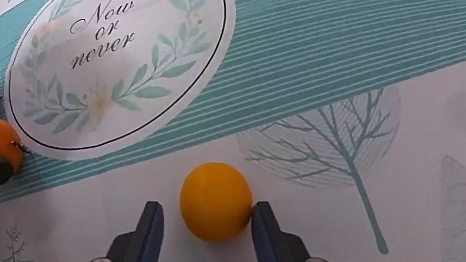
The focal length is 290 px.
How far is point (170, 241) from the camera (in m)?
0.14
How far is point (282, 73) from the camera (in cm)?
16.4
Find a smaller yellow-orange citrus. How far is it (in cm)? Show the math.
Position in the image: (215, 197)
Edge pixels: (215, 162), (215, 241)
Span in pixels = 241 - 162 = 79 px
Real span ~ 3.4 cm
Distance from the camera = focal length * real span / span in pixels = 290 * 3.4 / 79 = 12.5 cm
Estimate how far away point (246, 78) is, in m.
0.17
